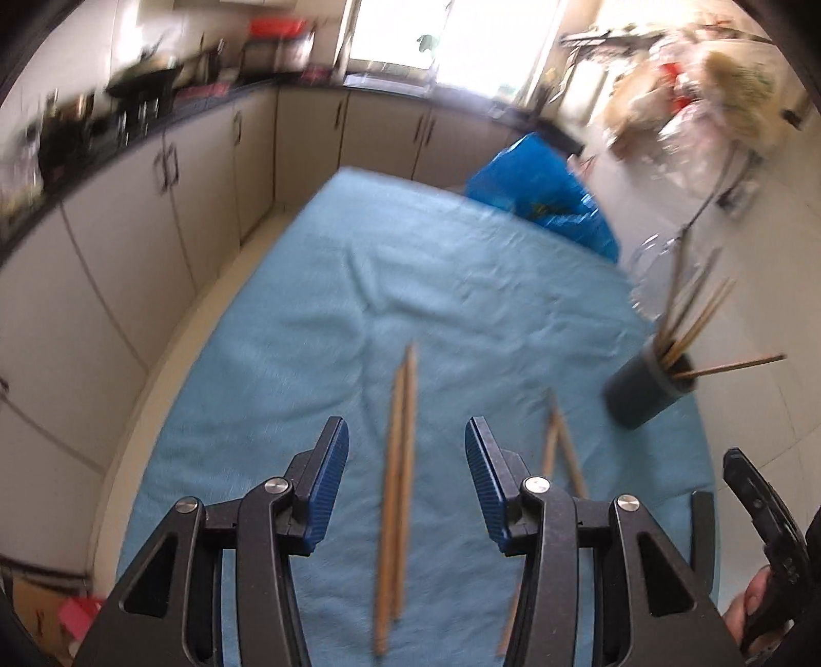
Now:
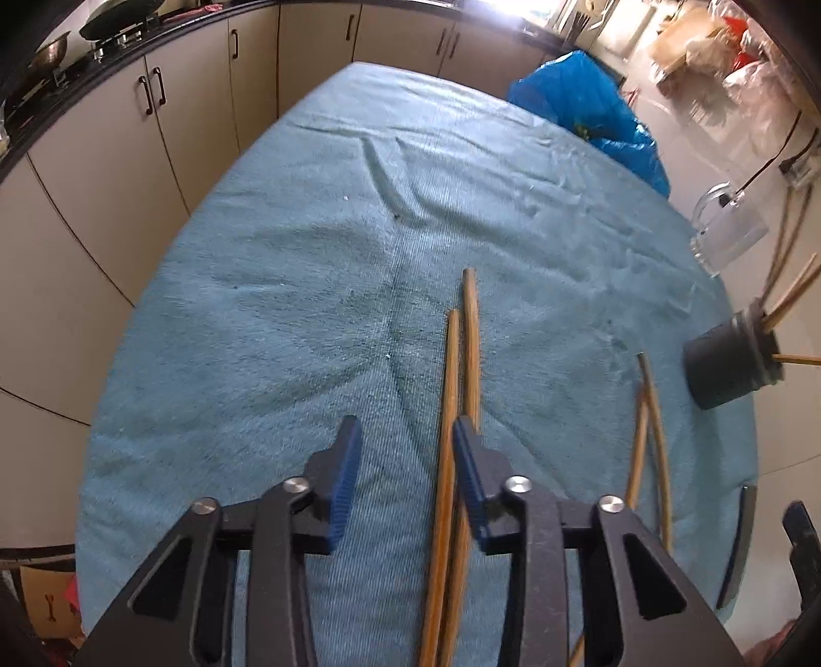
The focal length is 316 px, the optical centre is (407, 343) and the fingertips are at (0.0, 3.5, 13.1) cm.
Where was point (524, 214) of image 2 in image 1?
[458, 298]
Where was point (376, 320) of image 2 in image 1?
[350, 375]
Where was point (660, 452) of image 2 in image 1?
[568, 462]
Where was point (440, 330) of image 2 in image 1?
[390, 381]
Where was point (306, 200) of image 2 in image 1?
[307, 296]
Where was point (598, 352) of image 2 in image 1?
[508, 391]
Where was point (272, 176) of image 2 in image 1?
[284, 278]
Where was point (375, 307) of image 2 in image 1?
[349, 367]
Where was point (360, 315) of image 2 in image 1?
[340, 372]
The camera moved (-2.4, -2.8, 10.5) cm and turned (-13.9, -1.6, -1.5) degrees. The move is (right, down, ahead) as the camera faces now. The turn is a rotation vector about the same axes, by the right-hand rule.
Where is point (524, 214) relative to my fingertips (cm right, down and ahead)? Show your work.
Match in image 1: (458, 298)
Lens distortion: too large to triangulate
Depth ≈ 22.9 cm
Right of the camera ≈ 9.5 cm
Down from the camera ≈ -10.5 cm
Offset = (right, down, depth) - fingertips = (9.5, -10.5, 22.9) - (0.0, 3.5, 13.1) = (9.5, -14.0, 9.8) cm
If I closed now, would that point be between the fingertips? no
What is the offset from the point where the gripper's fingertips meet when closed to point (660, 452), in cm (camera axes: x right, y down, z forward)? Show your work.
Match in image 1: (568, 462)
Lens distortion: too large to triangulate
Depth ≈ 16.3 cm
Right of the camera ≈ 18.4 cm
Down from the camera ≈ 7.9 cm
Offset = (right, down, depth) - fingertips = (18.4, 7.9, 16.3) - (0.0, 3.5, 13.1) = (18.4, 4.4, 3.2) cm
If I closed now, would that point be between the fingertips? no
